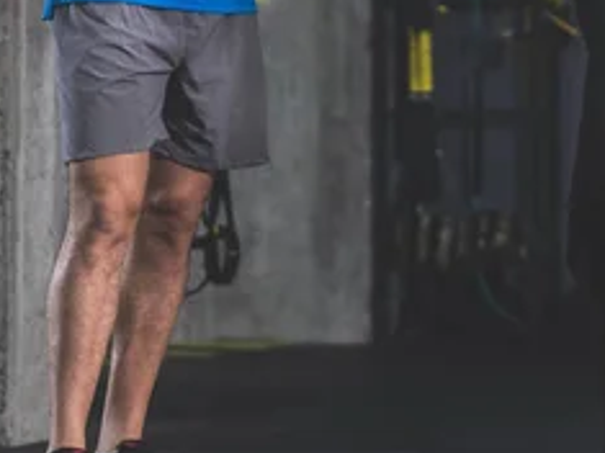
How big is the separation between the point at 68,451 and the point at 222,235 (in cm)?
278

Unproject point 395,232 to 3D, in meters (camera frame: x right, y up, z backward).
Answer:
(0.35, -0.02, -11.03)

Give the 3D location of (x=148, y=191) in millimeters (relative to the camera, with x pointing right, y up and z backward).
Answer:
(-287, 64, -5439)

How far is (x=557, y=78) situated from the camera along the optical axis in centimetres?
1200

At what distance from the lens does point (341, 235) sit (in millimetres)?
10784

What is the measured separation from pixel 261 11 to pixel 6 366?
424cm

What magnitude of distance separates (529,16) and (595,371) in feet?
9.68

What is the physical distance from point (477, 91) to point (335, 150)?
1270 mm

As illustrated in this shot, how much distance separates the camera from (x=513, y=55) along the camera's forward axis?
478 inches

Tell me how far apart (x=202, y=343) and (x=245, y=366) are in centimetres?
129

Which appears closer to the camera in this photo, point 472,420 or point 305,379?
point 472,420

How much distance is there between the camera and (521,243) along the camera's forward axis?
38.0ft

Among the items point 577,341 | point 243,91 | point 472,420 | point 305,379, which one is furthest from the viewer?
point 577,341

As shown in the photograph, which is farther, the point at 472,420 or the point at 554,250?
the point at 554,250

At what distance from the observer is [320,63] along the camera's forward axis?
10.8 meters

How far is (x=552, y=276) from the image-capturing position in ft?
39.9

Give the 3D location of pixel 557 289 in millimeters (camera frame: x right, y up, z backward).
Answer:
(1054, -261, -12143)

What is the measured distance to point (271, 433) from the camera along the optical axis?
7046 millimetres

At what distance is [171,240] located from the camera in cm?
545

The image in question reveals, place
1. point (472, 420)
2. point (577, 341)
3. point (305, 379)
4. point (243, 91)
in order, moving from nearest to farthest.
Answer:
point (243, 91)
point (472, 420)
point (305, 379)
point (577, 341)

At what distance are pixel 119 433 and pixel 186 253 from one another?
1.22 feet

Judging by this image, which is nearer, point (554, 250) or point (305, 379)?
point (305, 379)

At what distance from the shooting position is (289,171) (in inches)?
425
